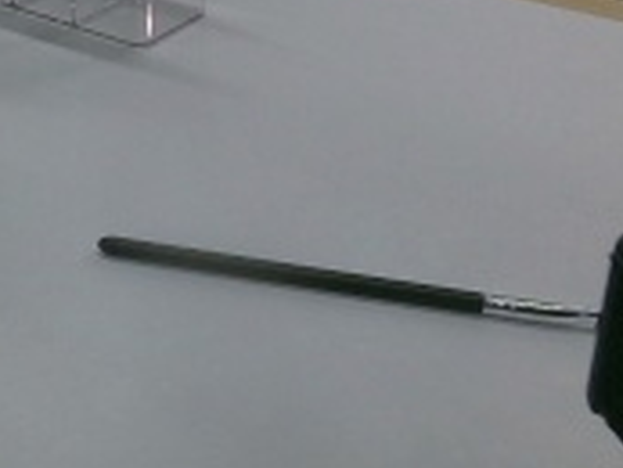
Q: Which has the larger depth value, the point at (577, 423) or the point at (477, 243)?
A. the point at (577, 423)
B. the point at (477, 243)
A: B
Q: Estimate depth: the point at (214, 70).
A. 135.0 centimetres
B. 34.8 centimetres
C. 85.9 centimetres
D. 54.7 centimetres
A: B
Q: What's the distance to the point at (178, 275) from the camera position?
A. 50.6 centimetres
B. 108.0 centimetres
C. 11.1 centimetres
D. 23.7 centimetres
A: D
Q: Looking at this photo, what's the depth of the point at (531, 466)?
A. 42.3 centimetres
B. 89.3 centimetres
C. 20.1 centimetres
A: C
Q: distance the point at (531, 466) and the point at (577, 156)
A. 27.0 centimetres
B. 9.0 centimetres
C. 5.2 centimetres
D. 15.6 centimetres
A: D
Q: Looking at this photo, what's the depth of the point at (354, 329)?
A. 23.0 centimetres
B. 11.0 centimetres
A: A
Q: What's the camera depth reading for the point at (577, 156)?
A. 15.6 centimetres
B. 32.2 centimetres
A: B
